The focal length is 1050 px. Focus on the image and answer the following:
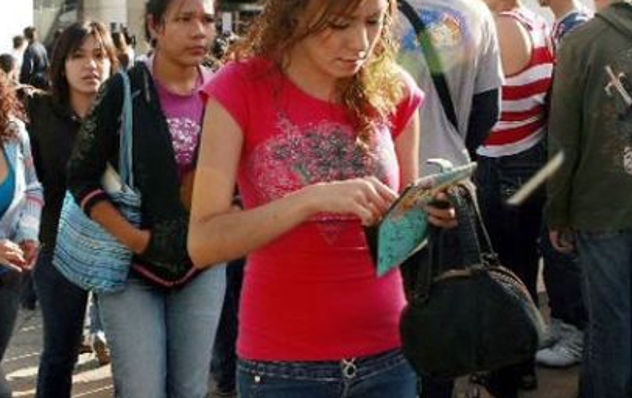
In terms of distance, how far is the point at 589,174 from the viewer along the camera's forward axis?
13.7 ft

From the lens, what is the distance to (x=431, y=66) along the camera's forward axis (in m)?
3.61

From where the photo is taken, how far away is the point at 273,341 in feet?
7.69

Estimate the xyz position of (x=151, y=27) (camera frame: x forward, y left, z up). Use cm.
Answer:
(364, 58, 61)

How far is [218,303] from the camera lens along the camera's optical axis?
3.69 m

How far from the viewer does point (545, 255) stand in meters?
5.27

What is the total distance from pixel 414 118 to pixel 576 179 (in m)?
1.88

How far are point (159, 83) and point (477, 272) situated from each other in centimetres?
172

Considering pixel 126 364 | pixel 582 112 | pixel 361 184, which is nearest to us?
pixel 361 184

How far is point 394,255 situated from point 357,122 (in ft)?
1.06

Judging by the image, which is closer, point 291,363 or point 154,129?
point 291,363

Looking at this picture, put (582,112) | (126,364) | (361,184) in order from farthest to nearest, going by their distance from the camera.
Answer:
1. (582,112)
2. (126,364)
3. (361,184)

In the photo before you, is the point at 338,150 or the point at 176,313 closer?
the point at 338,150

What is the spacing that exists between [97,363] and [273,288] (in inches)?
148

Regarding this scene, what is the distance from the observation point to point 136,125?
3.51 m

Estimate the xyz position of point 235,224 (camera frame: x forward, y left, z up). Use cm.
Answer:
(219, 17, -5)

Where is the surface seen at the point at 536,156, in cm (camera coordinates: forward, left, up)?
(484, -100, 20)

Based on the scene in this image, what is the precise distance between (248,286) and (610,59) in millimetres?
2237

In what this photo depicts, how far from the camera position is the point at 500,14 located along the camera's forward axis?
187 inches

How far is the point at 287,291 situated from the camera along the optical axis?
232 cm

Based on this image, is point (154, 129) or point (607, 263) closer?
point (154, 129)

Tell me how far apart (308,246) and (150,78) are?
150 cm

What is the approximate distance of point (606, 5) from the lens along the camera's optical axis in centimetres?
430
